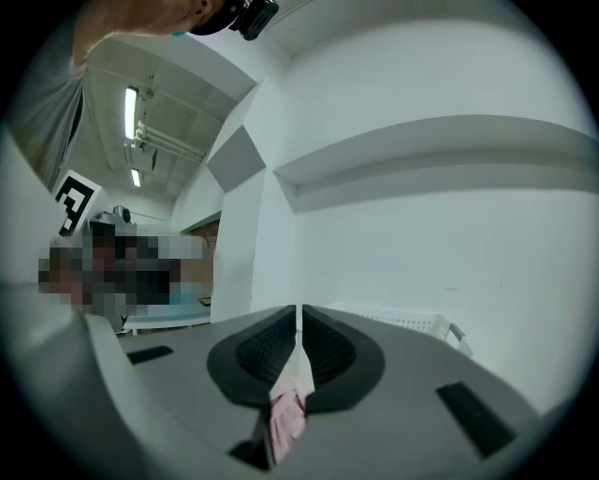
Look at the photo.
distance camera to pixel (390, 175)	42.2 centimetres.
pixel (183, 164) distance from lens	249.8 centimetres.
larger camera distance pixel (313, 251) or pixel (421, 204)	Pixel (313, 251).
